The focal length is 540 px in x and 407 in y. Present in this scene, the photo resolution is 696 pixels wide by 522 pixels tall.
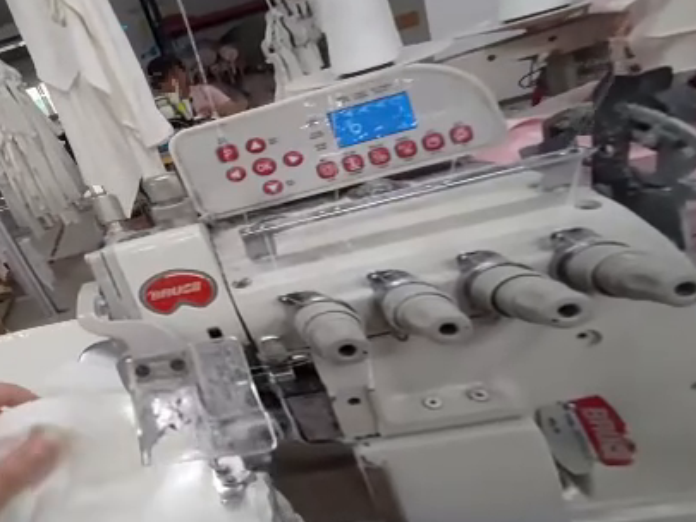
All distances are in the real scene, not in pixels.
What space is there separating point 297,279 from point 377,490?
0.392 ft

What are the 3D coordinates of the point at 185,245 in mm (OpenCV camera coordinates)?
(-65, -9, 219)

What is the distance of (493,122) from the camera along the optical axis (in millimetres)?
314

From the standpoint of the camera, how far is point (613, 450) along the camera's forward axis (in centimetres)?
30.5

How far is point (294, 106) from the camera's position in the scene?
0.931ft

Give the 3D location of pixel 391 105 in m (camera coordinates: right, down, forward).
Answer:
(0.017, -0.103, 0.298)

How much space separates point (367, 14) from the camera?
1.474 feet

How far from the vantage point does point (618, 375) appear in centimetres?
28.6

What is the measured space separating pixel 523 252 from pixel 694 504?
0.631 feet

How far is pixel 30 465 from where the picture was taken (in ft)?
0.615

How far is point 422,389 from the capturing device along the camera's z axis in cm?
26.7

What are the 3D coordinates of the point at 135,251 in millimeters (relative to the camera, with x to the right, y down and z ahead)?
(-87, -5, 214)

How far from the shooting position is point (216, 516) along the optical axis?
0.219 meters

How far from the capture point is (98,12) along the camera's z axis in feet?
2.760
